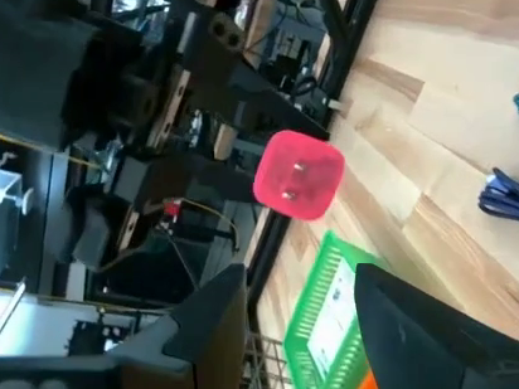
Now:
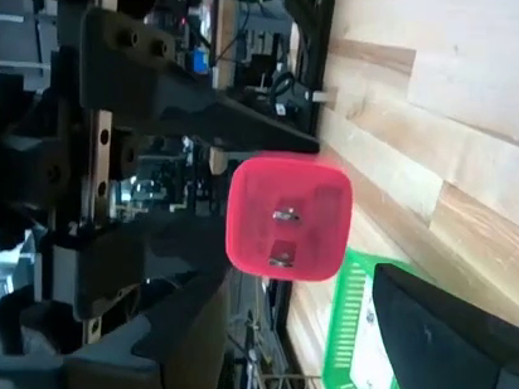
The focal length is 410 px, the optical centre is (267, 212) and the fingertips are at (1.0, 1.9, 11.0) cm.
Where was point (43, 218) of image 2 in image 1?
[125, 135]
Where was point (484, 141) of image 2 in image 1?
[459, 166]
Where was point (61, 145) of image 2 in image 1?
[154, 88]
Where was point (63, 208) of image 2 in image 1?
[141, 132]
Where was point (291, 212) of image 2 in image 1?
[304, 167]
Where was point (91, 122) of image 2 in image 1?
[175, 78]
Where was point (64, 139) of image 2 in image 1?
[158, 85]
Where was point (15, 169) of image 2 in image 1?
[125, 95]
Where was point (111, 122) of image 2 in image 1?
[187, 82]
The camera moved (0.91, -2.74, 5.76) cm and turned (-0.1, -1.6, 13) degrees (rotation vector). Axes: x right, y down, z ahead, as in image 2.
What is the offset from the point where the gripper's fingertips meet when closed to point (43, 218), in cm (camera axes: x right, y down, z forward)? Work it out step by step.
Same point in image 1: (125, 135)
Lens distortion: small
With the camera's turn undone = (125, 135) rotated by (0.1, 1.6, -13) degrees = (124, 167)
Shift in x = 124 - 43 = 81 px
Pixels from centre = 124 - 267 = -143 px
Depth = (focal length * move right - pixels from centre * move ahead) / shift = (410 * 0.91 - (-143) * 5.76) / 81 = (373.1 - (-823.68)) / 81 = 1196.78 / 81 = 14.8 cm
Right of the camera = (x - centre x) * depth / focal length = (43 - 267) * 14.8 / 410 = -8.1 cm
Down from the camera = (y - centre y) * depth / focal length = (218 - 212) * 14.8 / 410 = 0.2 cm
From the fingertips = (right, down, depth) - fingertips = (-8.1, 0.2, 14.8) - (1.0, 1.9, 11.0) = (-9.1, -1.7, 3.8) cm
Would closing now pinch that exact spot? no
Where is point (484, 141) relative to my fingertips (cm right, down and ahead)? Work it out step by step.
Same point in image 1: (459, 166)
Lens distortion: small
With the camera's turn undone = (459, 166) rotated by (0.1, 1.6, -13) degrees = (457, 121)
Shift in x = 457 - 484 = -27 px
Pixels from centre = 457 - 267 = 190 px
Depth = (focal length * move right - pixels from centre * move ahead) / shift = (410 * 0.91 - 190 * 5.76) / (-27) = (373.1 - 1094.4) / (-27) = -721.3 / (-27) = 26.7 cm
Right of the camera = (x - centre x) * depth / focal length = (484 - 267) * 26.7 / 410 = 14.1 cm
Down from the camera = (y - centre y) * depth / focal length = (141 - 212) * 26.7 / 410 = -4.6 cm
From the fingertips = (right, down, depth) - fingertips = (14.1, -4.6, 26.7) - (1.0, 1.9, 11.0) = (13.1, -6.5, 15.7) cm
Would closing now pinch that exact spot? no
